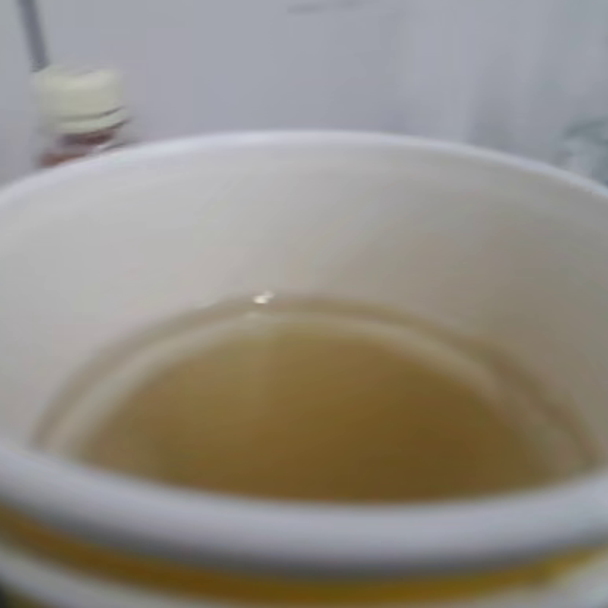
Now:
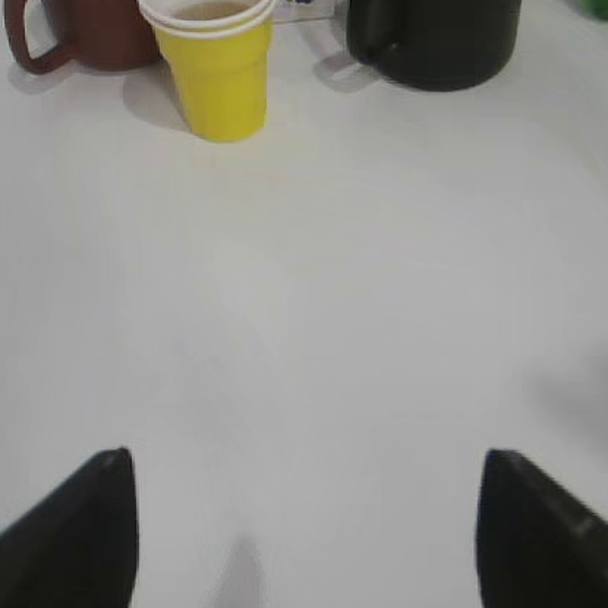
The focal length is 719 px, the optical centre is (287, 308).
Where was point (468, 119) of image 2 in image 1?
out of view
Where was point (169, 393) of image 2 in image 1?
out of view
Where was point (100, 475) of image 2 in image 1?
on the gripper
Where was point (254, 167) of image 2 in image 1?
out of view
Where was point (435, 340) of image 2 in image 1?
out of view
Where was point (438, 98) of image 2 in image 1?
out of view
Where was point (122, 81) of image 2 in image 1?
out of view
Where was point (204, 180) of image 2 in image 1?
out of view
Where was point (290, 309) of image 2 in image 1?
out of view
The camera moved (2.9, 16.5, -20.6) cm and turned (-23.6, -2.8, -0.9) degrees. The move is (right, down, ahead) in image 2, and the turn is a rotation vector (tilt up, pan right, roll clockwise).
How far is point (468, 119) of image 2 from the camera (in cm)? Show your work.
Match in image 1: out of view, so can't triangulate
Depth: about 41.5 cm
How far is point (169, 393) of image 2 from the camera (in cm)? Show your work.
Match in image 1: out of view, so can't triangulate
Depth: about 31.9 cm
